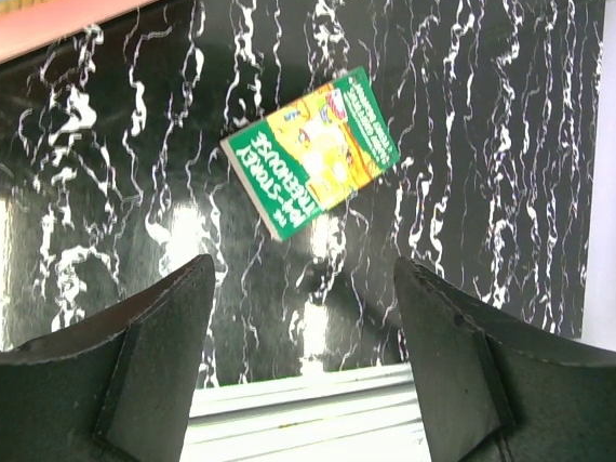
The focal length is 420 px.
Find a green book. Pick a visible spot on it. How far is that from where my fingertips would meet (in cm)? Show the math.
Where the fingertips would meet: pixel (308, 261), depth ≈ 14.9 cm
Green book: pixel (316, 150), depth ≈ 49.6 cm
Forward = object depth - fingertip depth = 49.6 - 14.9 = 34.7 cm
Right of the fingertips ≈ 0.4 cm
Down from the fingertips ≈ -8.4 cm
Distance = √(forward² + right² + down²) = √(34.7² + 0.4² + (-8.4)²) = 35.7 cm
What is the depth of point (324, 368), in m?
0.542
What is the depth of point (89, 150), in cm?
40.9
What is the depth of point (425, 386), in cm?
11.6
